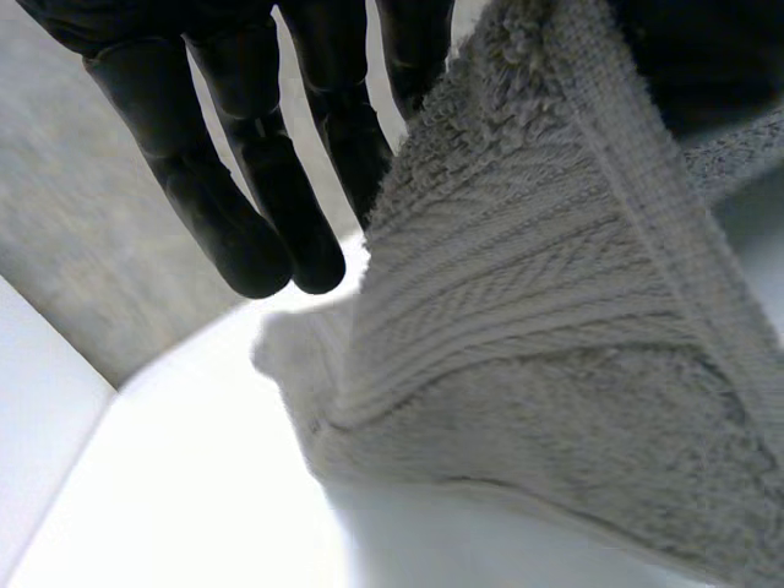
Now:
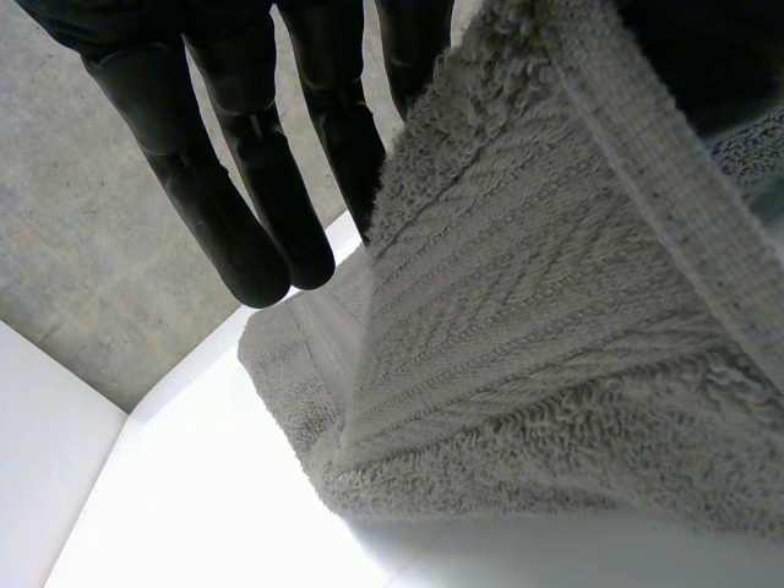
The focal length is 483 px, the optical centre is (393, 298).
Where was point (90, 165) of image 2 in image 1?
[119, 138]
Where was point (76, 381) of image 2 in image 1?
[70, 350]
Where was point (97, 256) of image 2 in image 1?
[111, 229]
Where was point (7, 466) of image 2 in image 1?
out of view
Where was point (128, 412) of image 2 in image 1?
[116, 388]
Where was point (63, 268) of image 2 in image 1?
[74, 236]
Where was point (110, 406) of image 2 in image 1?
[100, 379]
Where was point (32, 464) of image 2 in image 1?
[18, 437]
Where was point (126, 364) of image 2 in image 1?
[122, 340]
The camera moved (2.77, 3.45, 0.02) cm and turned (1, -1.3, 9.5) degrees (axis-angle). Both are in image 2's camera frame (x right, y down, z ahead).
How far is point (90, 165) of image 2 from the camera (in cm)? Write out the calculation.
Same point in image 1: (119, 138)
Lens distortion: small
Without the rotation = (119, 138) rotated by (-1, 1.3, -9.5) degrees = (113, 195)
Shift in y = 195 - 165 = 30 px
Pixels from centre = 195 - 298 = -103 px
Depth = (focal length × move down - pixels from centre × move ahead) / shift = (483 × 3.45 - (-103) × 0.02) / 30 = (1666.35 - (-2.06)) / 30 = 1668.41 / 30 = 55.6 cm
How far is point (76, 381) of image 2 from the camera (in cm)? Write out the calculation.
Same point in image 1: (70, 350)
Lens distortion: small
Without the rotation = (70, 350) rotated by (-1, 1.3, -9.5) degrees = (98, 409)
Shift in y = 409 - 381 = 28 px
Pixels from centre = 409 - 298 = 111 px
Depth = (focal length × move down - pixels from centre × move ahead) / shift = (483 × 3.45 - 111 × 0.02) / 28 = (1666.35 - 2.22) / 28 = 1664.13 / 28 = 59.4 cm
